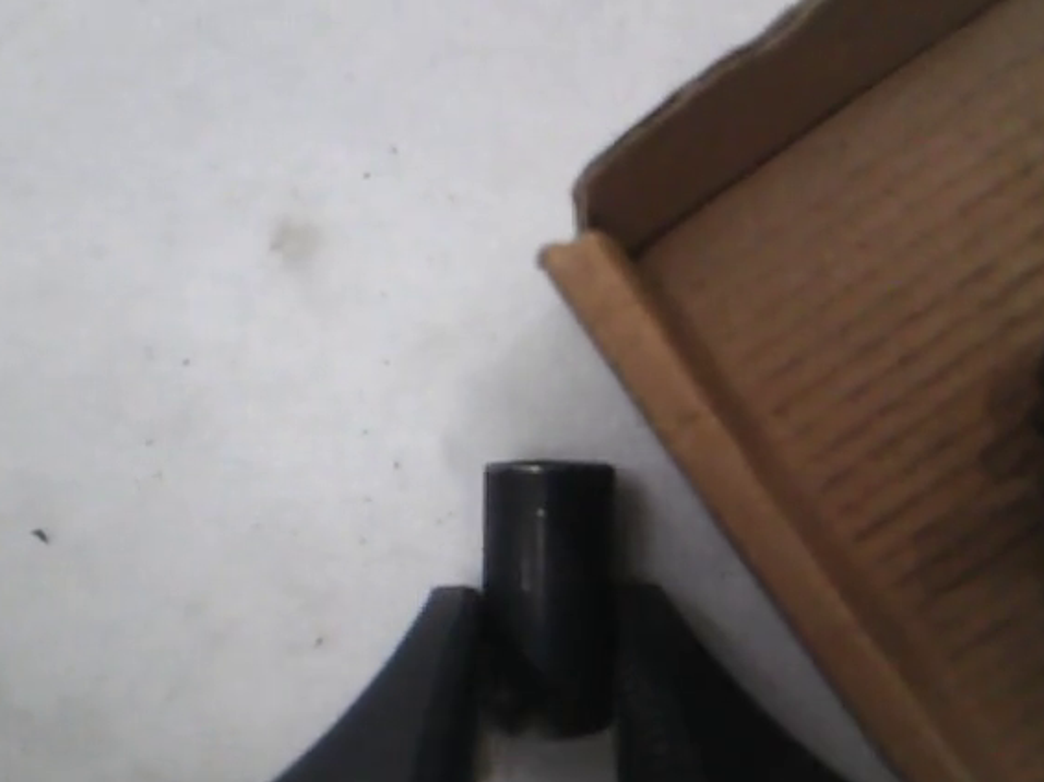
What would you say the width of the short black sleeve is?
approx. 1.7 cm
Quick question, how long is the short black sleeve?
approx. 3.3 cm
